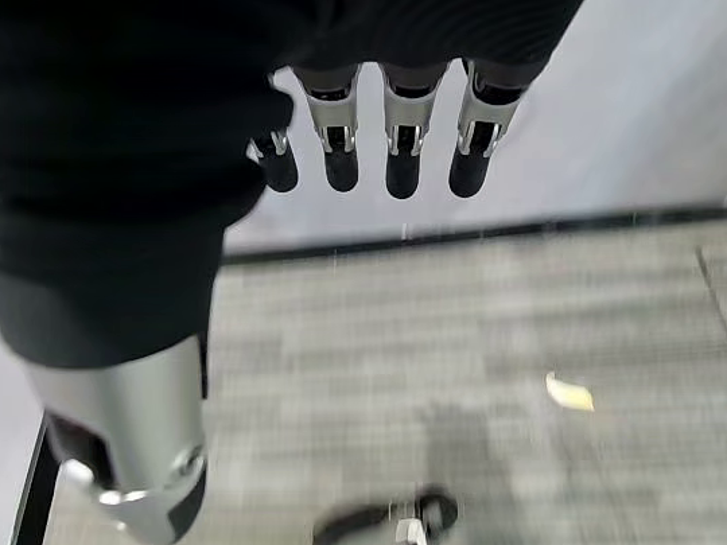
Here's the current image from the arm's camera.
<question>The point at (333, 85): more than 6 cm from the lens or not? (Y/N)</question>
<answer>Y.</answer>
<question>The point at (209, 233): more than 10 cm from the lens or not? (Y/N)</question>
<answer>N.</answer>
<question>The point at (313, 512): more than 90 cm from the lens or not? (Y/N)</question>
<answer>N.</answer>
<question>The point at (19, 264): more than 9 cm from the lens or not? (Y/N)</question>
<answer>N.</answer>
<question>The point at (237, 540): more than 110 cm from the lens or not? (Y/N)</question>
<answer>N.</answer>
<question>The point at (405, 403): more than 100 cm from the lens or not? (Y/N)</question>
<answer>N.</answer>
